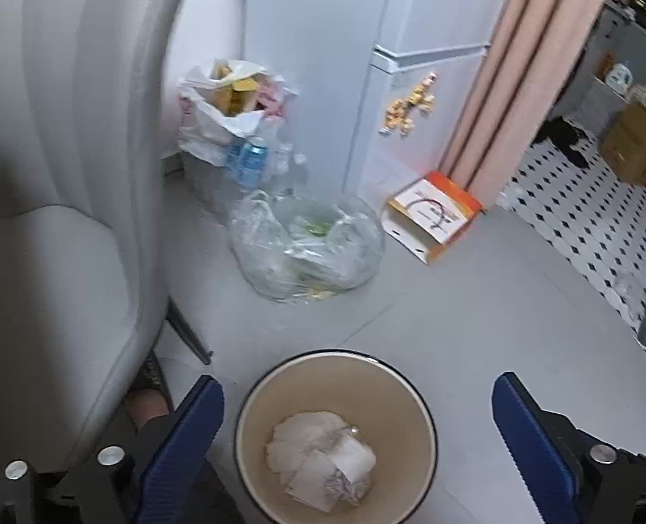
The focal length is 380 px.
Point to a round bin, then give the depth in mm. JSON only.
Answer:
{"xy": [406, 435], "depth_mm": 474}

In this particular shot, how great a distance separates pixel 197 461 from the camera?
0.302 feet

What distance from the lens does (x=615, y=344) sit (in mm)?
1006

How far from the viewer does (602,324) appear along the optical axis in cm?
105.6

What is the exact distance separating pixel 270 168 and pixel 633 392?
1.343 m

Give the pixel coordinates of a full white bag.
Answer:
(226, 112)

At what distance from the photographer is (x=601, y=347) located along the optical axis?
0.995 meters

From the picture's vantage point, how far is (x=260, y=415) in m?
0.451

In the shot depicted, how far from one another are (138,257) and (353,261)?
21.52 inches

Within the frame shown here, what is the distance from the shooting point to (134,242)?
1.198ft

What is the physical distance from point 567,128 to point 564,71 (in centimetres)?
148.8

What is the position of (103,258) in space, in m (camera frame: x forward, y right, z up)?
(0.483, -0.320, 0.008)

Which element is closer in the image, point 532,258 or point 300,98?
point 300,98

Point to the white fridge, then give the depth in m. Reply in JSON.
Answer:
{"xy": [418, 7], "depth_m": 0.579}

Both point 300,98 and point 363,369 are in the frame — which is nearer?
point 363,369

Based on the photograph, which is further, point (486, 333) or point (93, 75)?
point (486, 333)

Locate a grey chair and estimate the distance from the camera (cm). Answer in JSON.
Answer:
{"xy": [68, 129], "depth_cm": 43.3}

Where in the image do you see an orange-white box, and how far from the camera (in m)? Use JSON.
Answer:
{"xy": [435, 212], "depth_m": 1.097}

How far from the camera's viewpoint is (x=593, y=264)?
1.230 metres

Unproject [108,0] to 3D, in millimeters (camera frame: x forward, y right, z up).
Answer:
(287, -241, 285)

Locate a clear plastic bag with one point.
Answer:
[307, 246]

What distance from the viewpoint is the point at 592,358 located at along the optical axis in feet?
3.168

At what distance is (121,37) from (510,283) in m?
1.198
